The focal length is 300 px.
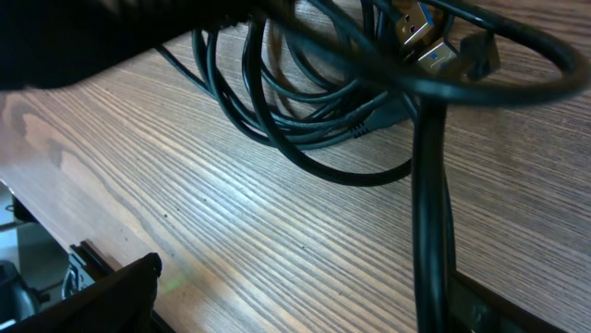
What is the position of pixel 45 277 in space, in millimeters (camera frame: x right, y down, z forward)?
(-1729, 785, 2075)

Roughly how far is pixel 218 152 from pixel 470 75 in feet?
0.598

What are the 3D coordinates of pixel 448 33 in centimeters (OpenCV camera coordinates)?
(7.4, -6.2, 14.1)

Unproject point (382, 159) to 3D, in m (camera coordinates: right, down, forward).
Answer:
(0.052, -0.004, 0.173)

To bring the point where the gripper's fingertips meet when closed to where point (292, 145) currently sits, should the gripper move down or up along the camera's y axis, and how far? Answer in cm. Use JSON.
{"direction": "up", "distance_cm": 4.7}

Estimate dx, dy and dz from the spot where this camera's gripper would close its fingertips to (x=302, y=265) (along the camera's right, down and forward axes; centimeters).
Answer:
(0.7, 3.8, 12.4)

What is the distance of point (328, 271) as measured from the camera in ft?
0.682

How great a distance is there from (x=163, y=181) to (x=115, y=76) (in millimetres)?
122

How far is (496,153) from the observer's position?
143 mm

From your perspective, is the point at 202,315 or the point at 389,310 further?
the point at 202,315

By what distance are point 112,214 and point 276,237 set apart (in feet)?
0.823

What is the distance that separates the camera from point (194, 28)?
0.292 feet

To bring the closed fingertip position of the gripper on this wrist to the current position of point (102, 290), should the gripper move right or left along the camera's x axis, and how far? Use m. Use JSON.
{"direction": "left", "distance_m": 0.044}

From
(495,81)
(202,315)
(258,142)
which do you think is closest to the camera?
(495,81)

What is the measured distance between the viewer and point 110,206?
0.365 m

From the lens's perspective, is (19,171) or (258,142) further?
(19,171)

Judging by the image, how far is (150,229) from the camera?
32.4cm

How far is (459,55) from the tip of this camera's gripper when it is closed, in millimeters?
115

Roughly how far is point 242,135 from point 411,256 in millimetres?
142

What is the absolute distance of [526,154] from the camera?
0.449 feet

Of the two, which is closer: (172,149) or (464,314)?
(464,314)

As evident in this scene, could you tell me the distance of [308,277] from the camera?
0.218 metres

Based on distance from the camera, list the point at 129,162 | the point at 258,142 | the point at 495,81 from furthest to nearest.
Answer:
the point at 129,162 → the point at 258,142 → the point at 495,81

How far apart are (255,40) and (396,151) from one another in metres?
0.105

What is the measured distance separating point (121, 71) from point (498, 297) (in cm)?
34.3

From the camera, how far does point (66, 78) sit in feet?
0.215

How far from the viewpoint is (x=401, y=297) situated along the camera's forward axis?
0.183 metres
